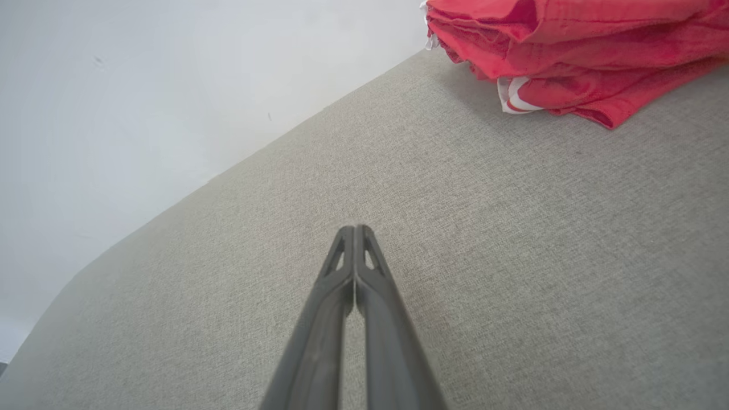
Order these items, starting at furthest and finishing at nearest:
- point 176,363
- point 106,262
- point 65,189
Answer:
point 65,189 > point 106,262 > point 176,363

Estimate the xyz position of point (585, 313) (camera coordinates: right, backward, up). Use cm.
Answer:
(10.1, -12.4, -4.0)

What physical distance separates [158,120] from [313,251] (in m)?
0.571

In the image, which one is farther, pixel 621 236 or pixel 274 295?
pixel 274 295

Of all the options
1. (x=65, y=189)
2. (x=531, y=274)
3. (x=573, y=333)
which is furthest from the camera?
(x=65, y=189)

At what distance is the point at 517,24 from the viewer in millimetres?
145

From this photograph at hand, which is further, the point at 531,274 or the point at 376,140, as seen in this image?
the point at 376,140

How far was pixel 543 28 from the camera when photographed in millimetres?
129

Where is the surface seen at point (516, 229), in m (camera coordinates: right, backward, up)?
(0.087, -0.158, -0.001)

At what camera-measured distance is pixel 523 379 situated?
12.2 centimetres

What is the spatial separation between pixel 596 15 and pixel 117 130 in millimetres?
768

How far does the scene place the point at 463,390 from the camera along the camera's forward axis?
5.08 inches

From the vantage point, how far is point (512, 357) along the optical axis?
0.418ft

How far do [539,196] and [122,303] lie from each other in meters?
0.412

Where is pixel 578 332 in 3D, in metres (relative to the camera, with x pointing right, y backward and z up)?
(0.095, -0.121, -0.047)

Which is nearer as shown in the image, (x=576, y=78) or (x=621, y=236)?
(x=621, y=236)

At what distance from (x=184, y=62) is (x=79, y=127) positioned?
27.0 centimetres

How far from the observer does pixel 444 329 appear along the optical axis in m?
0.146

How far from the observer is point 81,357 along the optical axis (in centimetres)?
27.9

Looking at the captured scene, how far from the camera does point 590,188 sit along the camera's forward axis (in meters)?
0.152

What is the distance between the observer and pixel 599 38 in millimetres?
143

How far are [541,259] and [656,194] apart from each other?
0.066 meters

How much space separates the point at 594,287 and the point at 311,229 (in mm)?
186
